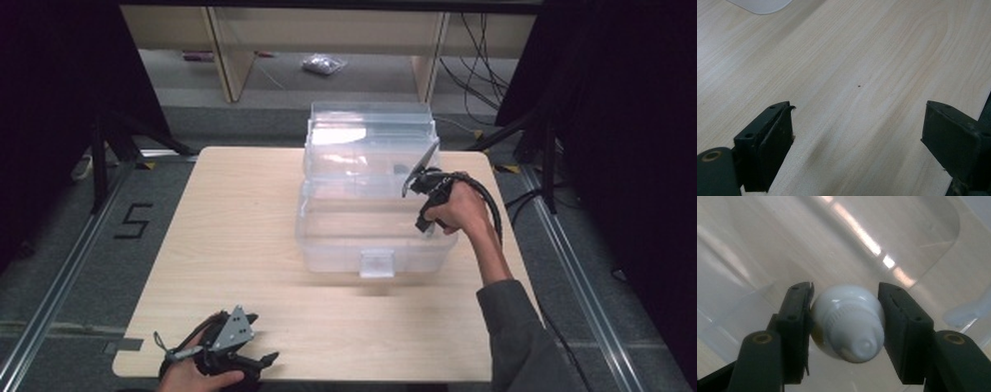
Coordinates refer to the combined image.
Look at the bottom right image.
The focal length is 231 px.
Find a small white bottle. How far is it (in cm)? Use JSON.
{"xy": [847, 321], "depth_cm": 7.6}
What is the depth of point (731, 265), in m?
0.20
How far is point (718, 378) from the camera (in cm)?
6.3
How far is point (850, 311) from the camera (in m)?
0.08
